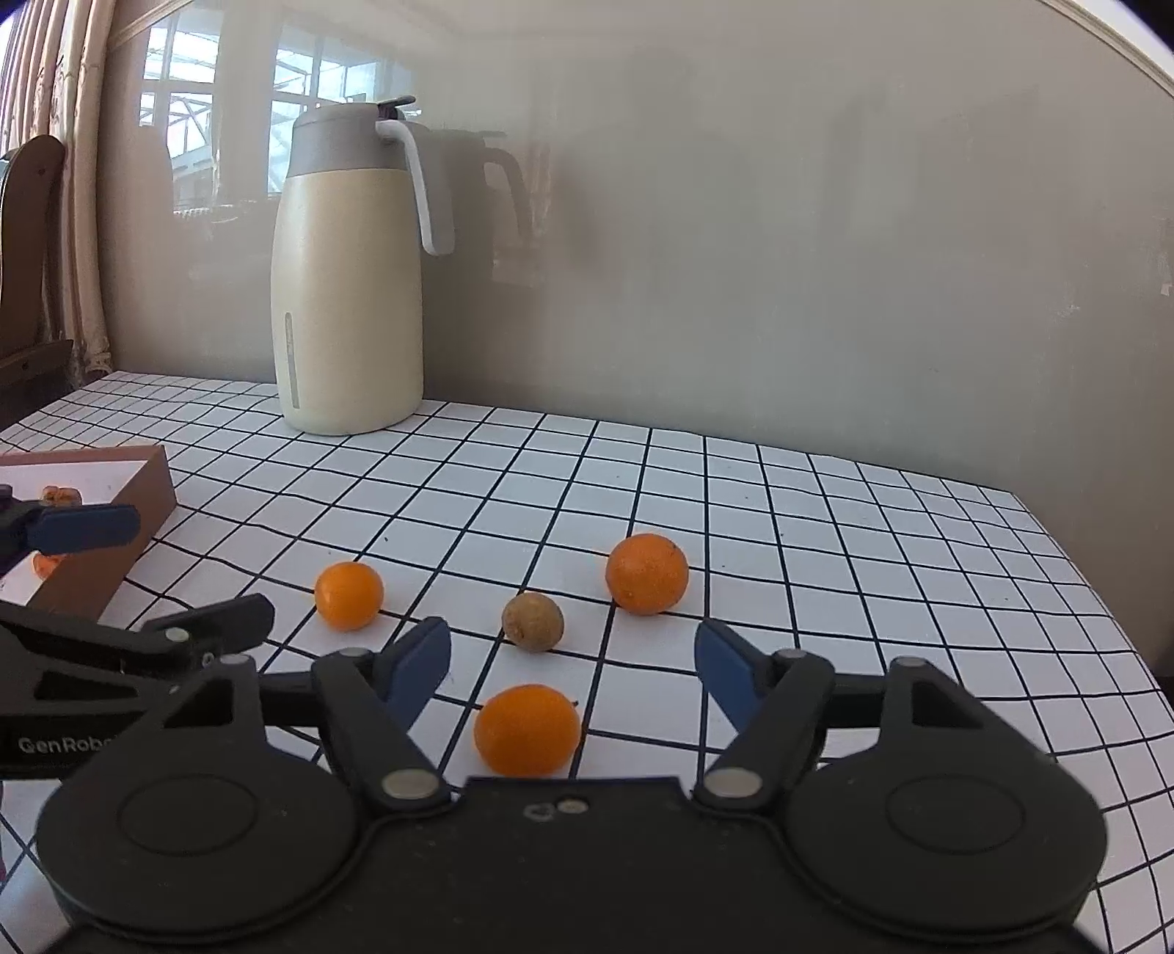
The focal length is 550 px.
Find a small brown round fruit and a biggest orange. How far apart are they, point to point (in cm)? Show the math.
Small brown round fruit: pixel (533, 621), depth ≈ 22.8 cm
Biggest orange: pixel (646, 573), depth ≈ 24.8 cm
Offset across the image ≈ 5.4 cm
Depth offset = 24.8 - 22.8 = 2.0 cm
Straight-line distance = √(offset across the image² + depth offset²) = √(5.4² + 2.0²) = 5.8 cm
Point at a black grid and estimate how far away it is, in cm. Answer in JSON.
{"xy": [844, 558], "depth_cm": 31.7}
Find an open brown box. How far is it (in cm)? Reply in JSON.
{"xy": [150, 499], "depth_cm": 27.5}
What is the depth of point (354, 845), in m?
0.045
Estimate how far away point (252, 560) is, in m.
0.275
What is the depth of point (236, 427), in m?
0.432
